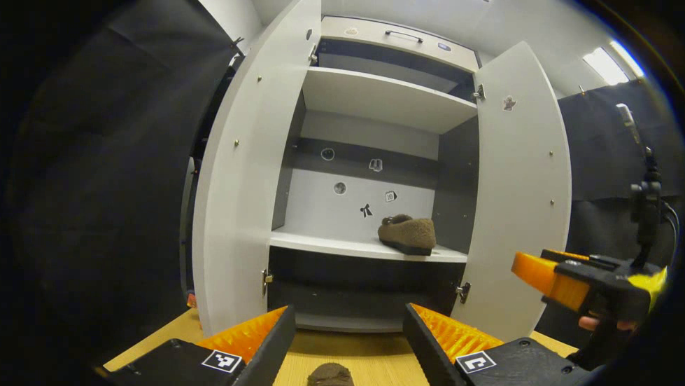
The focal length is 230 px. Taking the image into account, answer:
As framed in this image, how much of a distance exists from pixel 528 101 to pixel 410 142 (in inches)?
18.87

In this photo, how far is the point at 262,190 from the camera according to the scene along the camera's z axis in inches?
14.54

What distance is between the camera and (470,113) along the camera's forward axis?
1.829 feet

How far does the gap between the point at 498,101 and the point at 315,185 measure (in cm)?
61.5

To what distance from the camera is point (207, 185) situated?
18.6 centimetres

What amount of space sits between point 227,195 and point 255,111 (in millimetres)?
131

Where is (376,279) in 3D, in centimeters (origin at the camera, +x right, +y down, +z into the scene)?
(11.7, 35.0, 73.4)

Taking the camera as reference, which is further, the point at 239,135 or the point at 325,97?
the point at 325,97

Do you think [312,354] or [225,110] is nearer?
[225,110]

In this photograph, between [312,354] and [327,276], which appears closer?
[312,354]

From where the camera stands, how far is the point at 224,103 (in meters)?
0.19

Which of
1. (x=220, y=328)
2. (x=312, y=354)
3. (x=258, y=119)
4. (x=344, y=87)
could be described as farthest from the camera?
(x=344, y=87)

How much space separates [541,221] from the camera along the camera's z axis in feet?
0.90

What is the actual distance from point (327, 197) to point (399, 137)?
1.152ft

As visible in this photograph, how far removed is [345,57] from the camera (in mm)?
623

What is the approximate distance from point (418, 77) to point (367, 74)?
0.28m

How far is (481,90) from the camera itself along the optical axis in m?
0.49

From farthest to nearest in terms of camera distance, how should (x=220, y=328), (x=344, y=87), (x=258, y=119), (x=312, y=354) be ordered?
(x=344, y=87) > (x=312, y=354) > (x=258, y=119) > (x=220, y=328)

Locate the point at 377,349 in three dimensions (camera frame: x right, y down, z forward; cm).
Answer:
(8.3, 45.3, 43.5)

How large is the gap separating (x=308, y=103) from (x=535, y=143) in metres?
0.65

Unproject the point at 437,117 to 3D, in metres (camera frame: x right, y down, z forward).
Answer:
(0.302, -0.285, 0.643)

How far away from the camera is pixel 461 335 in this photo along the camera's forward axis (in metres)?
0.08

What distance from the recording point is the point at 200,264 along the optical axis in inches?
6.91
